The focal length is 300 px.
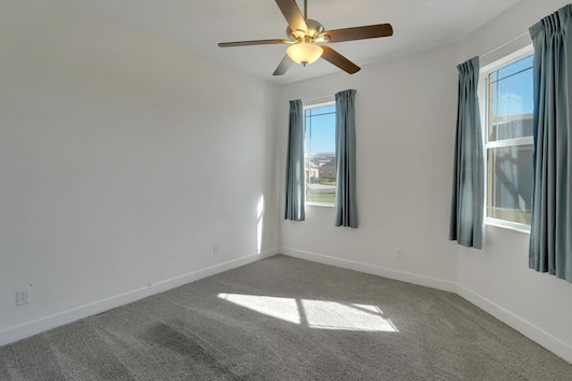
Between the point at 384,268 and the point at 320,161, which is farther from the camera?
the point at 320,161

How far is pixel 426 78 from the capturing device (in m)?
3.31

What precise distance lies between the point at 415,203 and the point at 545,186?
60.1 inches

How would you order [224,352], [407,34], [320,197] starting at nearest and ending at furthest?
[224,352] < [407,34] < [320,197]

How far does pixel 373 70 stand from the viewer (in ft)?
12.3

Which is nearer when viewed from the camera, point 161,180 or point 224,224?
point 161,180

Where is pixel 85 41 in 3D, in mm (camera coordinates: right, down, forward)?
(-1804, -1357, 2762)

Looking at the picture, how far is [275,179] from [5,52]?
3.23 metres

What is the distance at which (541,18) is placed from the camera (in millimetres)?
2123

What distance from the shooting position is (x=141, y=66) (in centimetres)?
315

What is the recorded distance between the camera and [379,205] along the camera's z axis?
379 cm

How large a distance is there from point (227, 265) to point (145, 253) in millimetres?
1140

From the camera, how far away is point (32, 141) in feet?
8.25

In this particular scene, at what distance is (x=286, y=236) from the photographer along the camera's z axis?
4870mm

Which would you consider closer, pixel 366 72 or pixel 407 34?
pixel 407 34

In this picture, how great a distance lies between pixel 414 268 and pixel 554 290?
1.50 meters

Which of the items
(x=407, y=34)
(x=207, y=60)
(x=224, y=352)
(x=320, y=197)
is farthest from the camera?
(x=320, y=197)

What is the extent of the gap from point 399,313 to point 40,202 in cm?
326

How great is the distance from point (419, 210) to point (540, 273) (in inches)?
53.5

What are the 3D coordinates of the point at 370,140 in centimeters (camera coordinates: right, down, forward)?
(112, -67, 382)

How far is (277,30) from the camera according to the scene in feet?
9.60

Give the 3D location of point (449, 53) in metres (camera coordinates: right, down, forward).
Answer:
(1.82, -1.53, 3.11)

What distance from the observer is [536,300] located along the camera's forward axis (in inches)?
88.3
